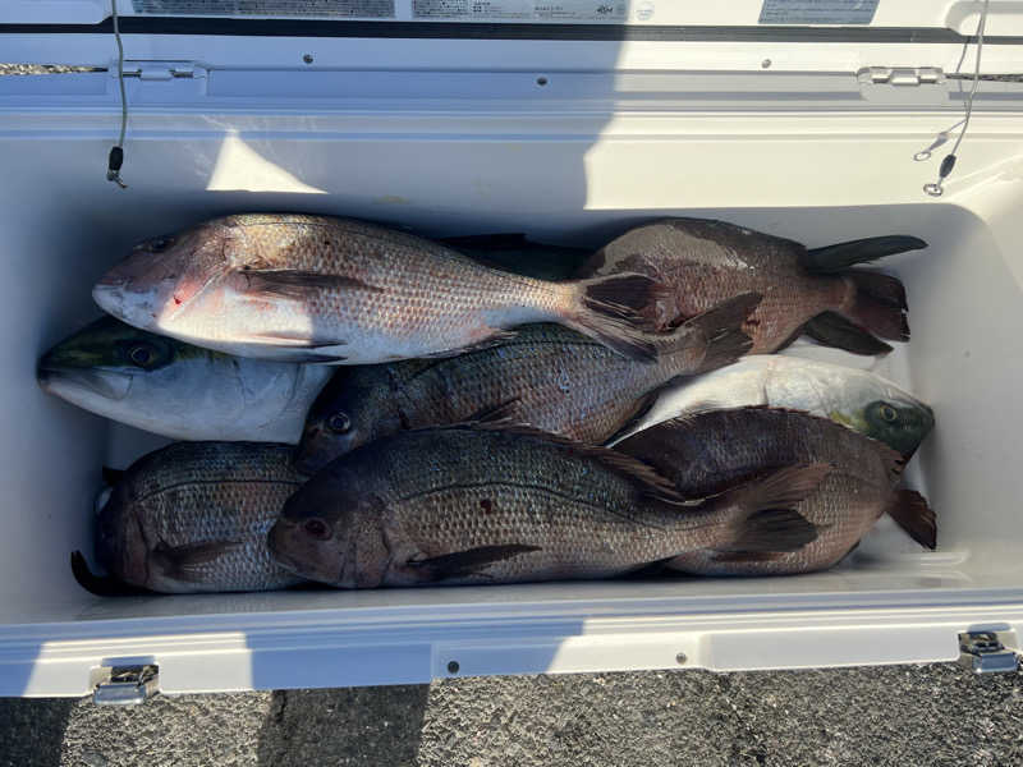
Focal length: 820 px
Is the surface at (267, 147) in front of the surface at (650, 225), as seen from the camera? Yes or no? yes
Camera distance of the fish with green head at (806, 395)? Give it in inches. Digits only. 28.3
How far back from the lens is the surface at (753, 422)? Give it in inches. Digits only. 26.1
